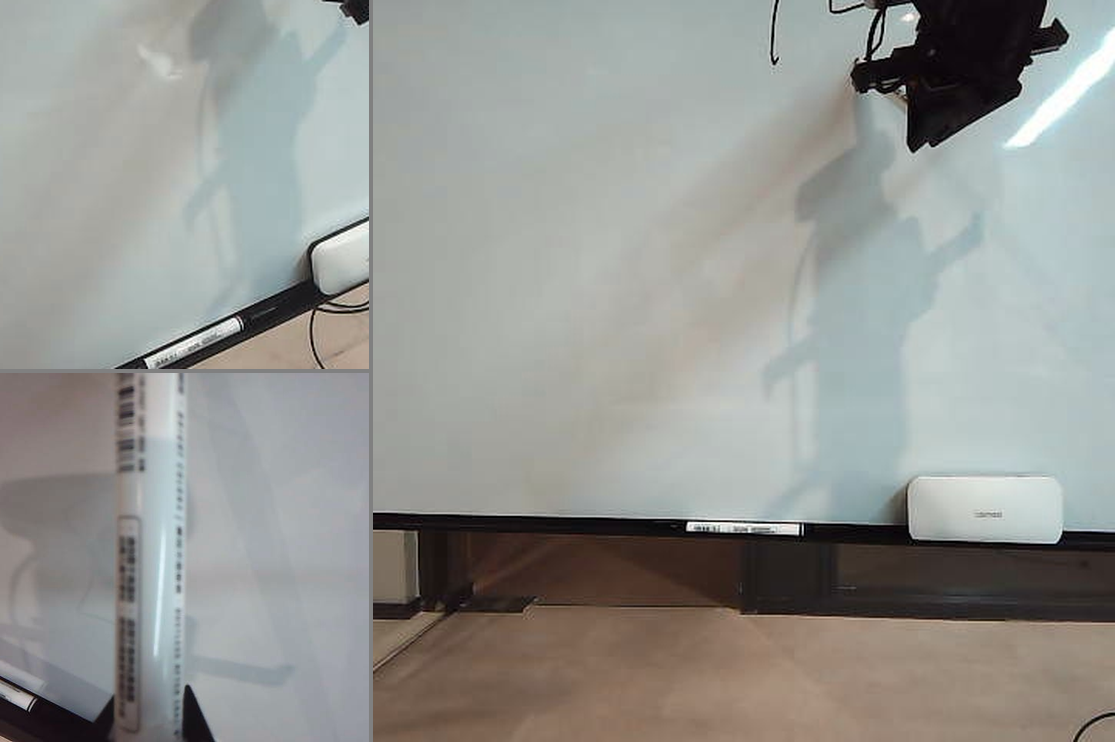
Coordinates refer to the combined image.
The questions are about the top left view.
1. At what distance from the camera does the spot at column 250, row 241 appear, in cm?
Around 68.1 centimeters.
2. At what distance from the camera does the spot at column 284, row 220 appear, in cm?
Around 69.2 centimeters.
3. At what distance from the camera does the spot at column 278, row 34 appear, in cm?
Around 60.5 centimeters.
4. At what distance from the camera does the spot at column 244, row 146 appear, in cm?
Around 63.5 centimeters.
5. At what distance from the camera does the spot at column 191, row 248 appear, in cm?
Around 65.3 centimeters.
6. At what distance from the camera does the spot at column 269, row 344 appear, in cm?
Around 162.5 centimeters.
